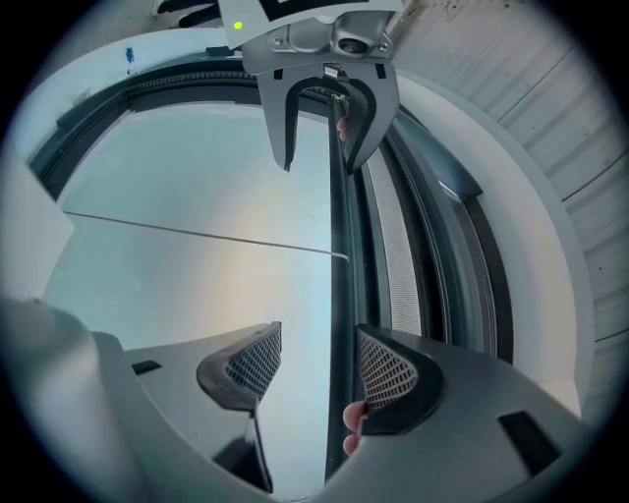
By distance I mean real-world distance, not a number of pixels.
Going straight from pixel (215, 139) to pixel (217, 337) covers 0.31 metres.
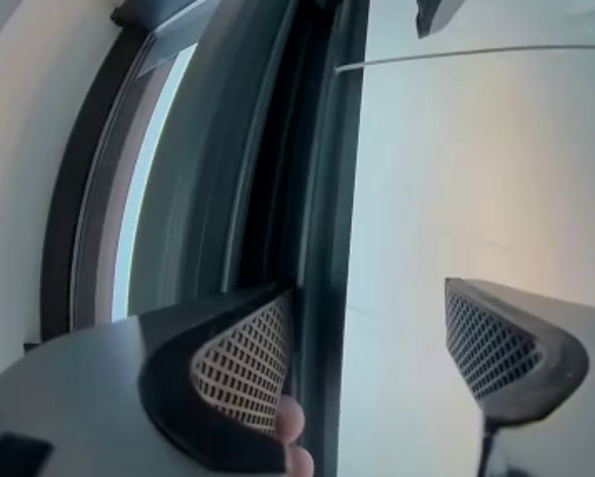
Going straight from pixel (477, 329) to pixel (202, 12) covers 0.73 metres.
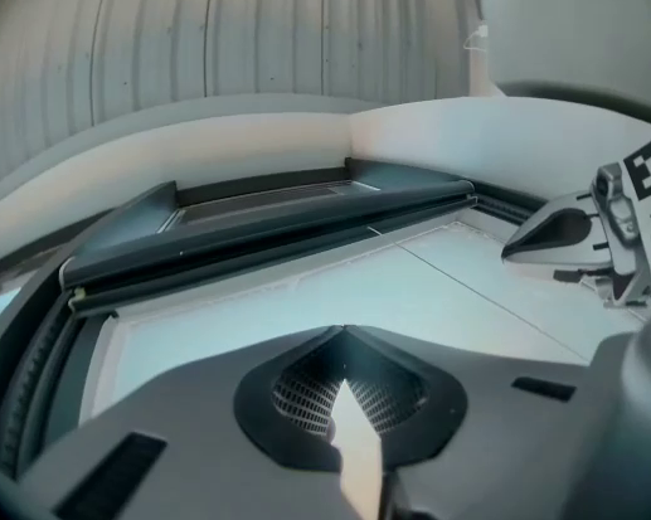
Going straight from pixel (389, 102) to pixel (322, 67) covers 0.59 metres.
